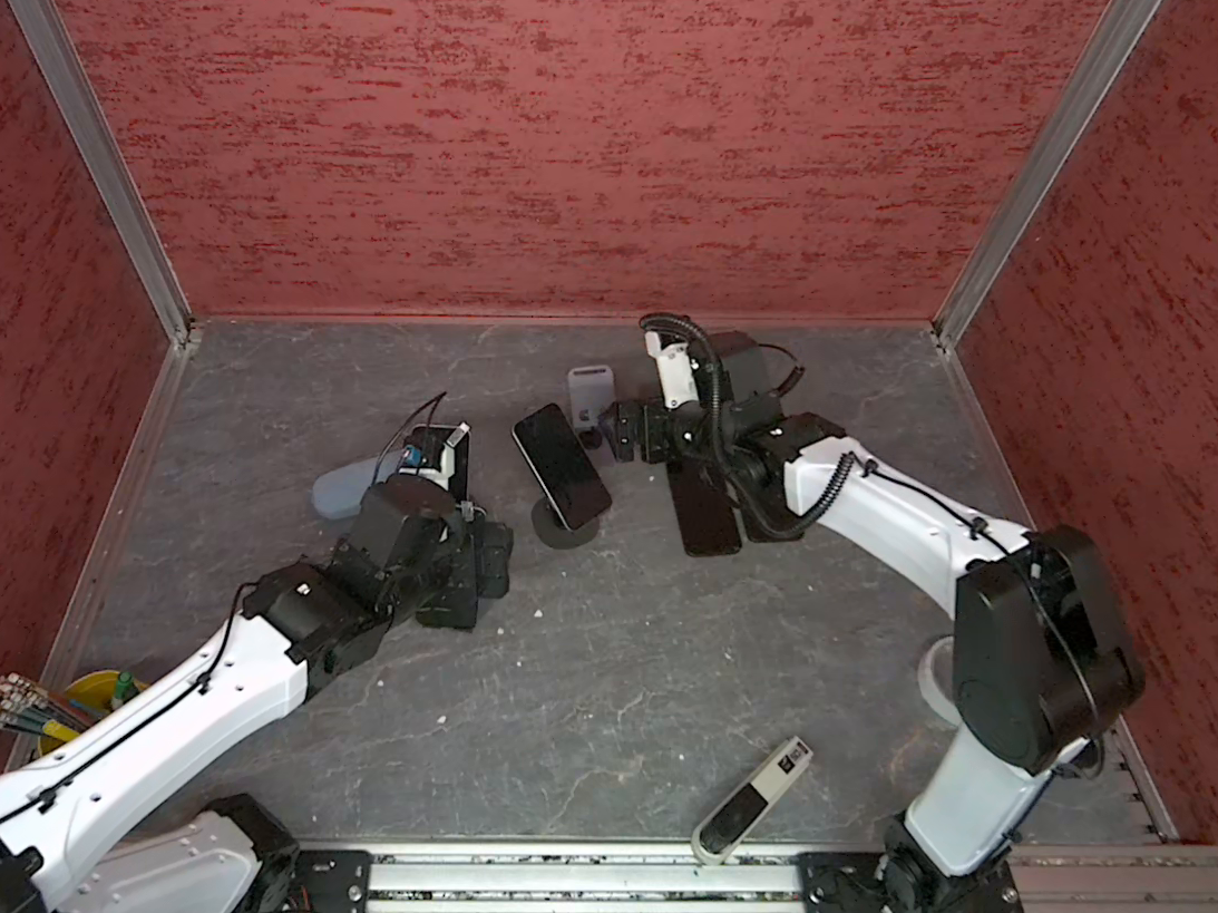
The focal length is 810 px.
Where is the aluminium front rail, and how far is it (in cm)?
(220, 900), 61.3 cm
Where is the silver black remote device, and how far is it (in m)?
(720, 838), 0.741 m
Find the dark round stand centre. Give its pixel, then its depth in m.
(552, 530), 0.971 m
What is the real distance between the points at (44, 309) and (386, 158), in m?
0.442
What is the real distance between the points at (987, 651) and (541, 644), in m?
0.523
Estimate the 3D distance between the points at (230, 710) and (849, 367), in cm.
98.5
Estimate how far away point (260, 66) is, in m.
0.948
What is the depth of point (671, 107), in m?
0.977
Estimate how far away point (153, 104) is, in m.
0.988
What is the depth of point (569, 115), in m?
0.991
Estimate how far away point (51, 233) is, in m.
0.949
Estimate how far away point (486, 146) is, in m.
1.023
